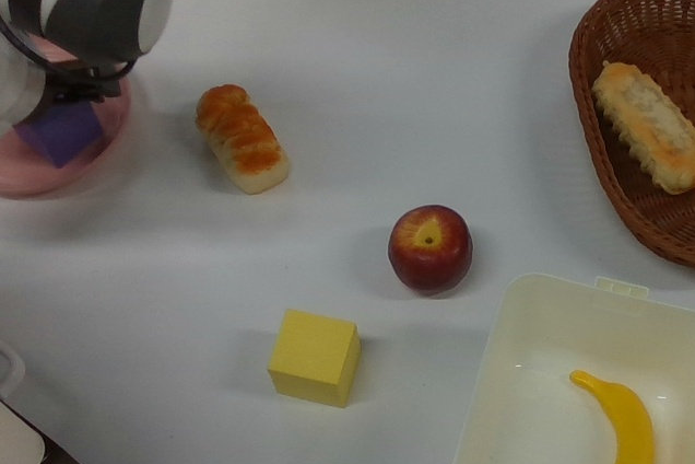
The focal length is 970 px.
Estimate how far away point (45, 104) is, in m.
0.817
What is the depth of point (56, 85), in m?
0.827
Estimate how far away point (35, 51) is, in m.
0.761
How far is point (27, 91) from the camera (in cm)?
74.1
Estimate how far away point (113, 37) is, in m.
0.662
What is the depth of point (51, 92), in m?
0.821
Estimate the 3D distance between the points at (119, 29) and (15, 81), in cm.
11.7
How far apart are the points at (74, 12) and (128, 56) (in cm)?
4.8
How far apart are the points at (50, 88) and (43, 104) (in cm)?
1.5
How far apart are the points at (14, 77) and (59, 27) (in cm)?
8.2
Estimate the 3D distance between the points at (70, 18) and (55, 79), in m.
0.196
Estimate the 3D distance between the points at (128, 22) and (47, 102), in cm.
20.2
